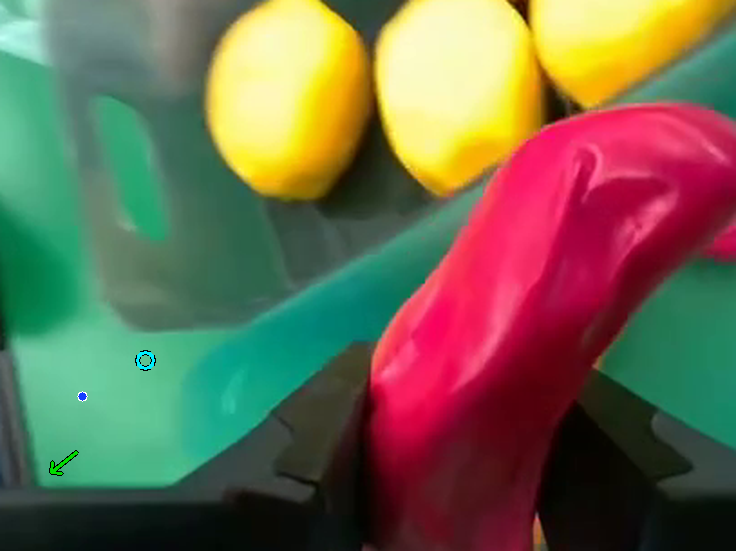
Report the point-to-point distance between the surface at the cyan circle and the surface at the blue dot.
~5 cm

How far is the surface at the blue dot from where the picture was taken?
~31 cm

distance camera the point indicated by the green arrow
~31 cm

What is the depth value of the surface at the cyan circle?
~29 cm

